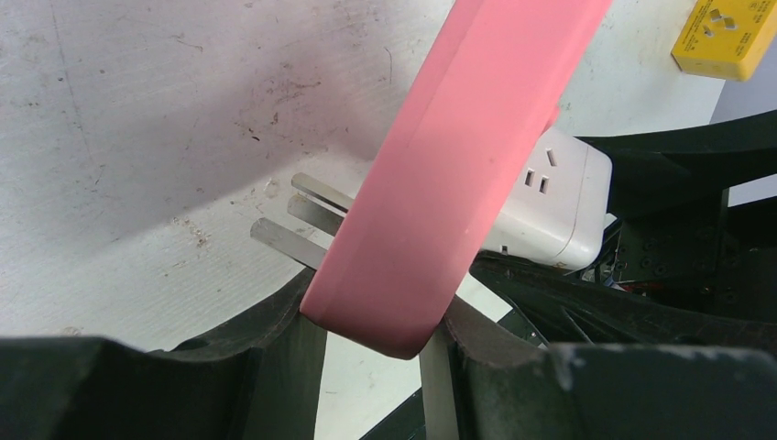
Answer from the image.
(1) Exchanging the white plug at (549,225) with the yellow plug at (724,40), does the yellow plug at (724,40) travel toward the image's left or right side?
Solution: left
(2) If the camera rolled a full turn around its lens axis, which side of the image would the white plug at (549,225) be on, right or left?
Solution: right
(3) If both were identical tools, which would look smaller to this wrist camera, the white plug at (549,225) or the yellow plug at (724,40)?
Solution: the yellow plug
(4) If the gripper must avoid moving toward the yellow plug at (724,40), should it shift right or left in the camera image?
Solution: left
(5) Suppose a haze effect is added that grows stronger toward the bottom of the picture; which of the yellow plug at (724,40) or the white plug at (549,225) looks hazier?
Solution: the white plug
